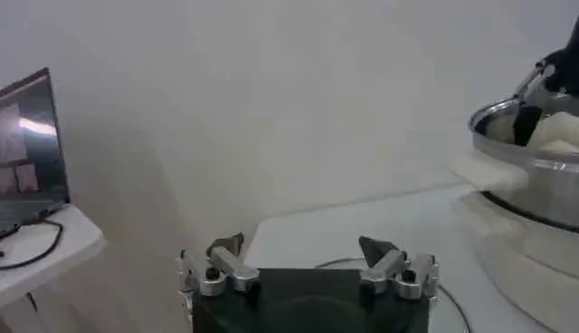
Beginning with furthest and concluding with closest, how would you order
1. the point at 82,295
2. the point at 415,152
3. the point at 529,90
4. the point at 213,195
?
the point at 82,295, the point at 213,195, the point at 415,152, the point at 529,90

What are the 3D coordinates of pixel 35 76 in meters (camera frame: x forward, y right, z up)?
(0.585, -0.497, 0.179)

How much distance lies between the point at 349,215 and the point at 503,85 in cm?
40.7

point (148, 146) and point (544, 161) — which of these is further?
point (148, 146)

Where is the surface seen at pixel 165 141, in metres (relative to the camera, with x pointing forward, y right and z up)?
(0.752, -0.309, 0.064)

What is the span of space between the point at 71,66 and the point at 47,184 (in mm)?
306

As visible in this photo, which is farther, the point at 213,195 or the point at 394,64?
the point at 213,195

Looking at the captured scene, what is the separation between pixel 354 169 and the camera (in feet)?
2.282

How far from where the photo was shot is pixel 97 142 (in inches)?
30.99

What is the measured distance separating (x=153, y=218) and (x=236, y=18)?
578 mm

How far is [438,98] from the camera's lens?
61.3cm

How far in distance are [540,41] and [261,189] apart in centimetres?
64.3

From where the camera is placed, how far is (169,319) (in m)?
0.985

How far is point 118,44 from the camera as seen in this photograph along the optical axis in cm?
68.7

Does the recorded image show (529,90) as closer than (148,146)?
Yes

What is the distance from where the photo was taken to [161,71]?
69.1cm

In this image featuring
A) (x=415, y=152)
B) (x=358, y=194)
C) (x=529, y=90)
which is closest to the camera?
(x=529, y=90)

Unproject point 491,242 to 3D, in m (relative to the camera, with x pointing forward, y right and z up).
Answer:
(0.381, 0.263, -0.098)

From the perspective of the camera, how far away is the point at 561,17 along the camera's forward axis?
53.8 centimetres

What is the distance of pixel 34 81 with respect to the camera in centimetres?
58.8

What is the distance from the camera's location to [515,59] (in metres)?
0.570

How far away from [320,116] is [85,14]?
0.585 m

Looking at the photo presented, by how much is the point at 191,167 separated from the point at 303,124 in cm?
31.3
